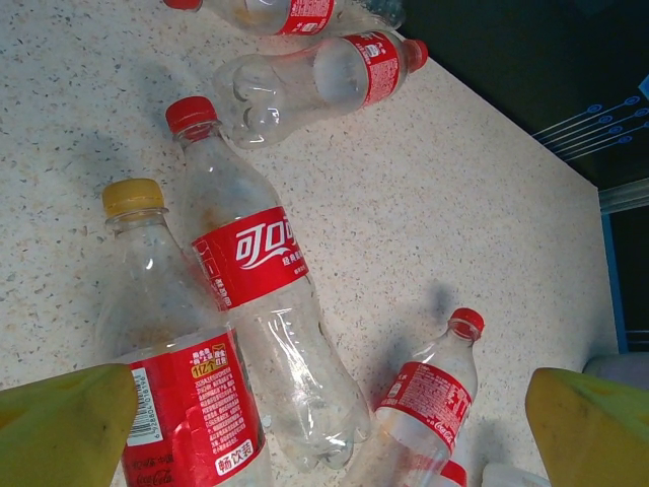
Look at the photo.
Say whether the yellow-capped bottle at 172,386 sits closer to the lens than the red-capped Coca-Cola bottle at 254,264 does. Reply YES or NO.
YES

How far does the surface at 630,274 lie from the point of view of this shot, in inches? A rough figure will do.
approx. 29 inches

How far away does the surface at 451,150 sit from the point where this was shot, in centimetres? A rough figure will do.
approx. 47 centimetres

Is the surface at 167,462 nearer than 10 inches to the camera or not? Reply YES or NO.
YES

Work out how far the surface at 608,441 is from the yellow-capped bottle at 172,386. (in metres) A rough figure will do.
approx. 0.17 metres

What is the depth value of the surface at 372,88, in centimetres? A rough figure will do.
approx. 33 centimetres

